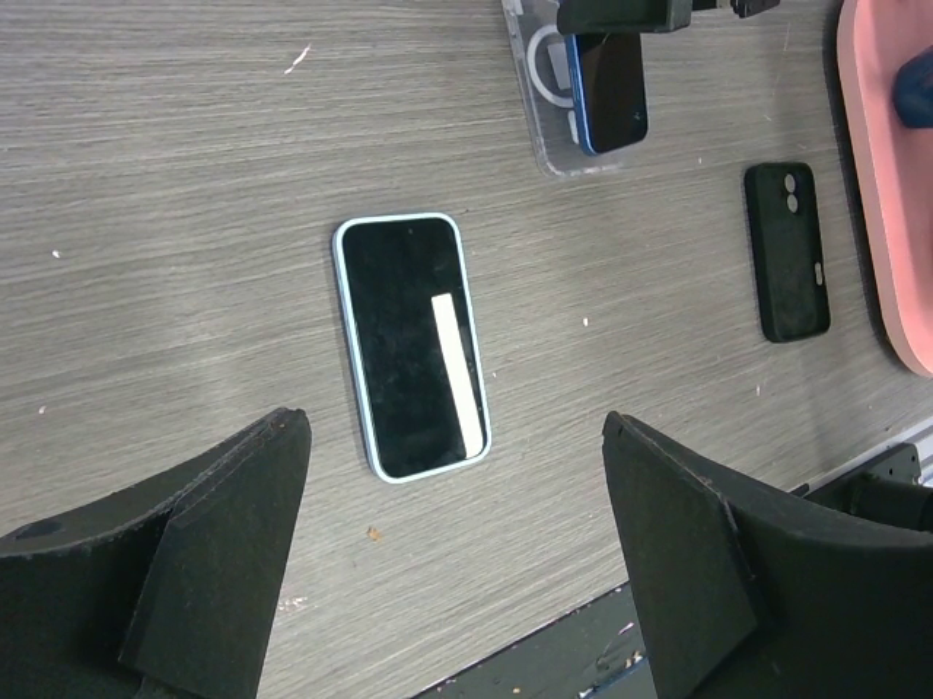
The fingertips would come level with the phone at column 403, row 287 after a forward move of 15.7 centimeters.
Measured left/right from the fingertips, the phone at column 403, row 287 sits 3.2 centimeters left.
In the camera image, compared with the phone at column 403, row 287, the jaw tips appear lower.
